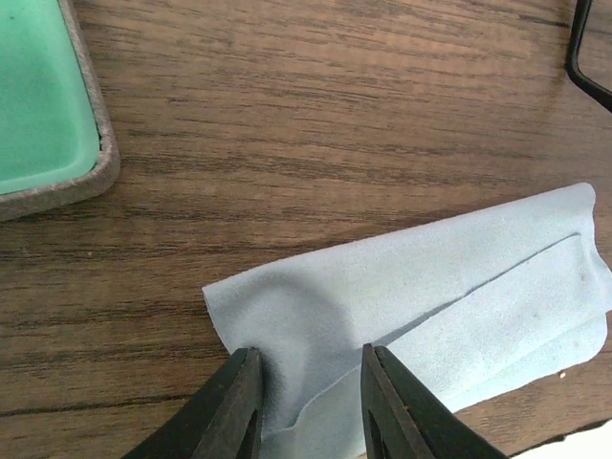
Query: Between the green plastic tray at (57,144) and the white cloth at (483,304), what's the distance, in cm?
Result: 12.6cm
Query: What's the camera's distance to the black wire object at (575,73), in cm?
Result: 13.7cm
